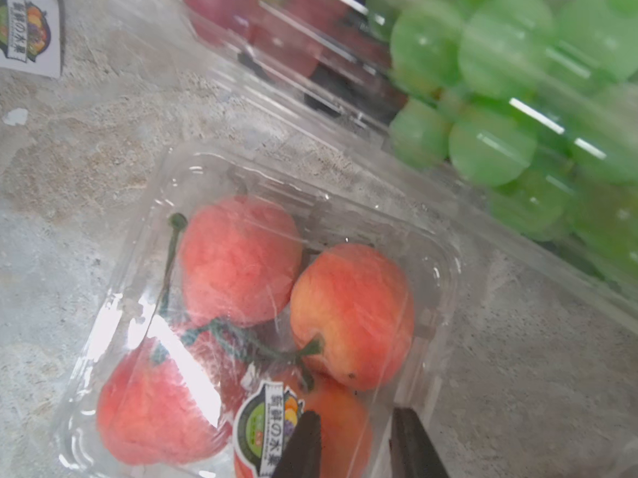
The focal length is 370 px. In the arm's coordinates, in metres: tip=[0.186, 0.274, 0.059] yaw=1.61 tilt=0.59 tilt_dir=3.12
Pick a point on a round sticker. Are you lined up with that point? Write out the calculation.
Round sticker: at (268, 422)
Going straight down, the gripper lands at: (354, 395)
Offset right in the image ≈ -0.025 m
Offset up in the image ≈ -0.004 m
Image right, in the arm's axes = (cos(yaw), sin(yaw)) = (cos(1.61), sin(1.61)) = (-0.039, 0.999)
Image up, in the arm's axes = (-sin(yaw), cos(yaw)) = (-0.999, -0.039)
Move = offset right × image right + offset up × image up = -0.025 × (-0.039, 0.999) + (-0.004) × (-0.999, -0.039) = (0.005, -0.025) m
Target = tip + move = (0.186, 0.274) + (0.005, -0.025) = (0.191, 0.249) m
Distance to move = √(0.005² + (-0.025)²) = 0.025 m
Lined up (within 0.02 m)? 0.025 ≥ 0.02, so no
